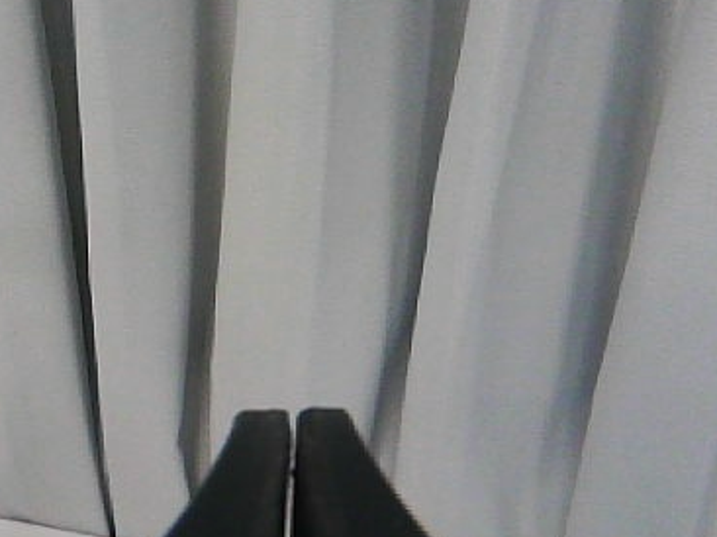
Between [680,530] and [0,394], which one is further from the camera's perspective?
[0,394]

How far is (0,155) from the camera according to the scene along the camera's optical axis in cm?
59.4

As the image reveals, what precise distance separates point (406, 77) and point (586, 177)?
115mm

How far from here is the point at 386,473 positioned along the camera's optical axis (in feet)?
2.214

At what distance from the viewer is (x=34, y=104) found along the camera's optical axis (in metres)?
0.585

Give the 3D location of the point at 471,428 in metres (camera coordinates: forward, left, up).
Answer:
(0.622, -0.071, -0.101)

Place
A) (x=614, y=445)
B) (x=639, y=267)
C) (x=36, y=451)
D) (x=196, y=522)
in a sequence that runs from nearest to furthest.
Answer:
1. (x=196, y=522)
2. (x=639, y=267)
3. (x=614, y=445)
4. (x=36, y=451)

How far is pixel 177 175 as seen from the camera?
0.589 meters

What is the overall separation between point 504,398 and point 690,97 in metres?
0.217

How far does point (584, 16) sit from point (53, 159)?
333 millimetres

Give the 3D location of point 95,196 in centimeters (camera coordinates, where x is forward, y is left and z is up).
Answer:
(58.8, 16.4, 4.4)

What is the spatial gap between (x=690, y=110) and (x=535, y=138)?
0.257 feet

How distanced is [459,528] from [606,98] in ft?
1.001

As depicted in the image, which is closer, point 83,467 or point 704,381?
point 704,381

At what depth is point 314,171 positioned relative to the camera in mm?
552

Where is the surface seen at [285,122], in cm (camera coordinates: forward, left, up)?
(54.4, 4.2, 8.3)

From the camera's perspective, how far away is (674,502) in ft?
2.020

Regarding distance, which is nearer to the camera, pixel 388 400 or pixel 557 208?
pixel 557 208

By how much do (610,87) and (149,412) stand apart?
369 millimetres

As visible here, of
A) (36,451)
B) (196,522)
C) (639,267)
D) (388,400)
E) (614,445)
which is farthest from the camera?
(36,451)

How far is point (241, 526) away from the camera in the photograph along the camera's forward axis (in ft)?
0.279

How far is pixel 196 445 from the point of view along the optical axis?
0.697 meters

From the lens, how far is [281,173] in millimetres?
558
